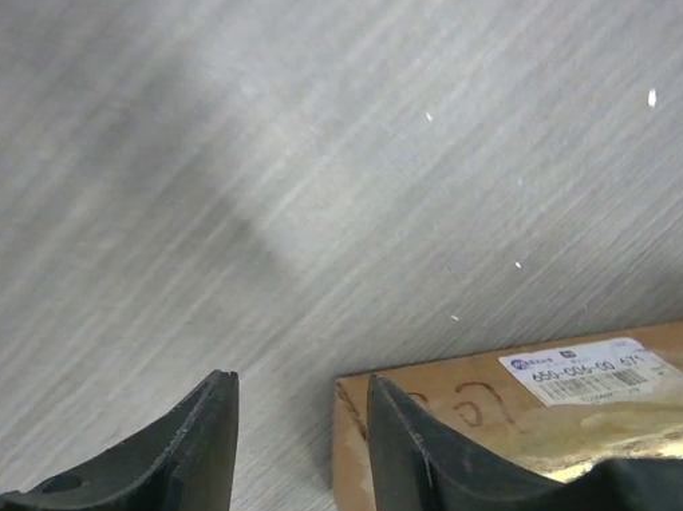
Suppose the arm on whichever side of the frame is closer handles the white label seen at (x=614, y=369). Is that the right-side arm? Answer: yes
Which vertical edge of the frame is not the closest one to the box seen at (x=560, y=405), right or left? Answer: left
Suppose the picture is rotated 360 degrees. Which side of the gripper would the white label seen at (x=614, y=369) then be on, right or left? Answer: right
Which way should the wrist camera pan, left or right, to bring the box seen at (x=560, y=405) to the middle of the image? Answer: right
